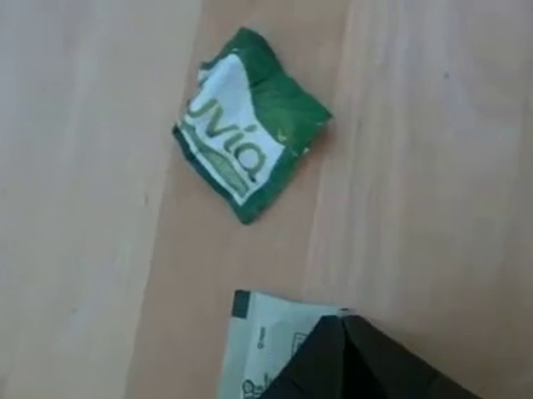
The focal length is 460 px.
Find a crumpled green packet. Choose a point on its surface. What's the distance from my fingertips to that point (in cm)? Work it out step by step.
Where the fingertips would meet: at (337, 330), depth ≈ 11.0 cm
Crumpled green packet: at (249, 125), depth ≈ 11.3 cm
Forward = object depth − fingertip depth = 11.3 − 11.0 = 0.3 cm
Right of the fingertips ≈ -2.1 cm
Down from the fingertips ≈ -5.0 cm
Distance = √(forward² + right² + down²) = √(0.3² + (-2.1)² + (-5.0)²) = 5.4 cm
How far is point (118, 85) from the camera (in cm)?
13.3
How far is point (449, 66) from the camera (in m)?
0.100
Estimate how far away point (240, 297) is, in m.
0.113
